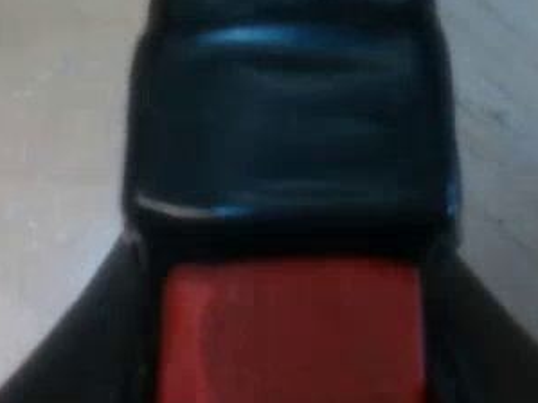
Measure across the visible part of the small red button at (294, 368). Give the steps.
True size ≈ 2.0 cm
Edges: (159, 368), (423, 368)
Apparent size = 423 - 159 = 264 px
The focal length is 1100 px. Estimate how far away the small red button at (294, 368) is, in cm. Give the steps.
Depth = focal length × true size / apparent size = 1100 × 2.0 / 264 = 8.3 cm
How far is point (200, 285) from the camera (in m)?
0.087
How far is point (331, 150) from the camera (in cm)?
9.4
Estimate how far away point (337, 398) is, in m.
0.082
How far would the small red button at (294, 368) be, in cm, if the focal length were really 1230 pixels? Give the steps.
Depth = focal length × true size / apparent size = 1230 × 2.0 / 264 = 9.3 cm
